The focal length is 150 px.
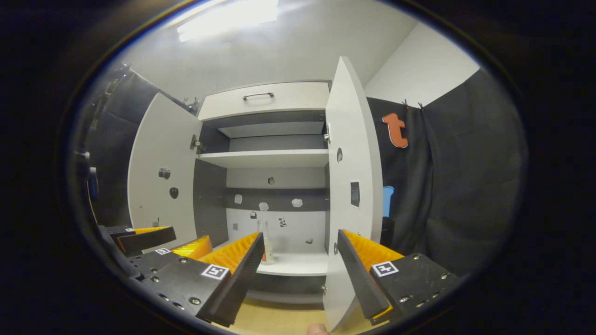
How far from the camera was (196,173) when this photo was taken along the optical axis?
0.442m

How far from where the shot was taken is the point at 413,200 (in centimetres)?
70.7

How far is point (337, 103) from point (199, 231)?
63.0 centimetres

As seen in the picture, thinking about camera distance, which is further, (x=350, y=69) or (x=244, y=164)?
(x=244, y=164)

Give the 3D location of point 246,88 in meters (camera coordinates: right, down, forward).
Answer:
(-0.202, -0.360, 0.471)

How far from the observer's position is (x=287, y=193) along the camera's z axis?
0.722 meters

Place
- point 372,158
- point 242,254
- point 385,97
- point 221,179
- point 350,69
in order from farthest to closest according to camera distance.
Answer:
point 385,97 → point 221,179 → point 350,69 → point 372,158 → point 242,254

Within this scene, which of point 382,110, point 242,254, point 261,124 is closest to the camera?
point 242,254

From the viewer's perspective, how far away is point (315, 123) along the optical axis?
54.9 cm

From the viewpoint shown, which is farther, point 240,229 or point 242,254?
point 240,229

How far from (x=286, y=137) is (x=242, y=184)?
0.342 metres

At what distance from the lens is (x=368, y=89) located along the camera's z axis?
1.571 metres

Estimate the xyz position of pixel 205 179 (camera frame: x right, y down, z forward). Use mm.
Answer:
(-367, 41, 506)

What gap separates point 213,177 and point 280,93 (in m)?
0.471

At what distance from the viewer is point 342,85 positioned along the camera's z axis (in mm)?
245

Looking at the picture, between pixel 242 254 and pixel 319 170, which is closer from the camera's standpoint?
pixel 242 254

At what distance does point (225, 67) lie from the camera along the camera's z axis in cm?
119.8

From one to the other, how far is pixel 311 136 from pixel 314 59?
132.7 cm

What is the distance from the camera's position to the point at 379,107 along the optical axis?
31.72 inches

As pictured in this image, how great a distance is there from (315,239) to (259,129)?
0.660 metres

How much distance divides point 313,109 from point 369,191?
36.7 centimetres

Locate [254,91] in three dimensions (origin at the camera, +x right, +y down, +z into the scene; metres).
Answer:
(-0.163, -0.333, 0.465)

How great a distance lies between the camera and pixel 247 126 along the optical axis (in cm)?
56.4
